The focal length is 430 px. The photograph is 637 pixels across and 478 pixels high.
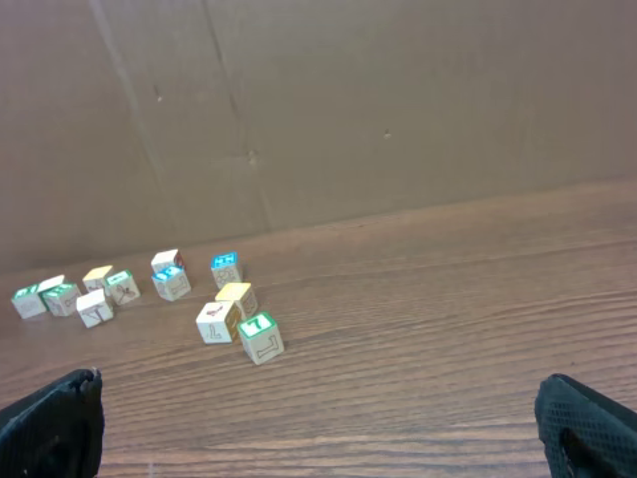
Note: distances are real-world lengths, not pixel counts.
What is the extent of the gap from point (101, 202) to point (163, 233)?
4.05 inches

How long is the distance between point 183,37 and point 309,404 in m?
0.47

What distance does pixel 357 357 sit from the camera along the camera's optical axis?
14.48 inches

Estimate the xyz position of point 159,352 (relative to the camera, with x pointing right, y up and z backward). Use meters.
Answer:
(-0.159, -0.114, -0.438)

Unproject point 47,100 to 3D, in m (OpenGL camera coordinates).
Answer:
(-0.375, 0.192, -0.601)

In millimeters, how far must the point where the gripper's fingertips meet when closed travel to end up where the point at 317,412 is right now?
249

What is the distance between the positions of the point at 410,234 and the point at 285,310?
7.70 inches

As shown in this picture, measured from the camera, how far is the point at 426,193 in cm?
60.6

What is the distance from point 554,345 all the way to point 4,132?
2.449 ft

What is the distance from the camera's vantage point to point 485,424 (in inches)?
11.12

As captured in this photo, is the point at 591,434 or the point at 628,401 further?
the point at 628,401

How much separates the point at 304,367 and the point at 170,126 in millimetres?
399

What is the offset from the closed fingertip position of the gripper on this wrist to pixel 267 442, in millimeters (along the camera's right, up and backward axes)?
(-39, -112, -215)

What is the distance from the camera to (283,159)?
0.60 m

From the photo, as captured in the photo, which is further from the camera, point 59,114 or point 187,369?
point 59,114

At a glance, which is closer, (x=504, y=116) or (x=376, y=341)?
(x=376, y=341)

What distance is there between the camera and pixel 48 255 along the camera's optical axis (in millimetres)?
729

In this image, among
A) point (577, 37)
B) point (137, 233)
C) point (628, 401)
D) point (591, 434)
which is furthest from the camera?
point (137, 233)

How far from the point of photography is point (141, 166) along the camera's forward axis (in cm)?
63.2

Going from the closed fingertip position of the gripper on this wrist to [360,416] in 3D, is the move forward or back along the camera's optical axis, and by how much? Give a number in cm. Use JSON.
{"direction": "forward", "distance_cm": 21.8}

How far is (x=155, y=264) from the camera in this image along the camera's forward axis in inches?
22.27

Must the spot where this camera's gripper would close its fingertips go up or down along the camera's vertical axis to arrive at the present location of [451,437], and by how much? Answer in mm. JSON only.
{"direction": "down", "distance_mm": 96}

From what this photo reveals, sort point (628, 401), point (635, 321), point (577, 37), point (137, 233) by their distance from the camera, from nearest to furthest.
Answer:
1. point (628, 401)
2. point (635, 321)
3. point (577, 37)
4. point (137, 233)

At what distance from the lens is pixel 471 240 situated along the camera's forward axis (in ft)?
1.64

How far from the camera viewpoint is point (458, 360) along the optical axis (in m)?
0.34

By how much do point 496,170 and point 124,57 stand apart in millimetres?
518

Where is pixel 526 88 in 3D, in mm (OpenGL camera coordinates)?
(263, 191, -533)
